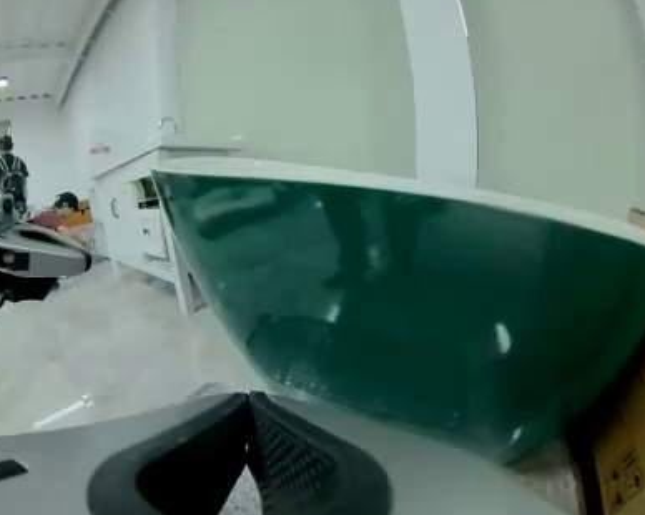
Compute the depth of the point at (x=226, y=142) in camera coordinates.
About 111.5 cm from the camera.
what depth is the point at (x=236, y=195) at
39.3 cm.
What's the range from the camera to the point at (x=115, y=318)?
Maybe 95.9 cm.
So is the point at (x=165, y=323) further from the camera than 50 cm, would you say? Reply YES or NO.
YES
